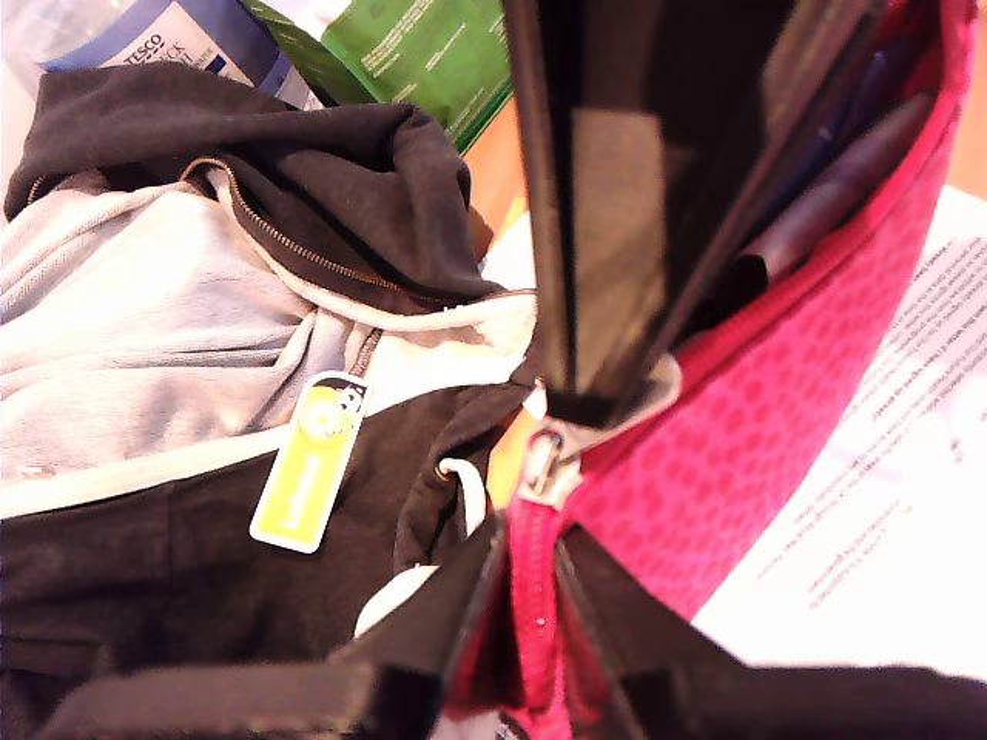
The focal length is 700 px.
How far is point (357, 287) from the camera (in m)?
0.41
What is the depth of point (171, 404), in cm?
35.1
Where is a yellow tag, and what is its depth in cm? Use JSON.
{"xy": [293, 512], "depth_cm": 37.1}
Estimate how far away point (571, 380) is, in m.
0.10
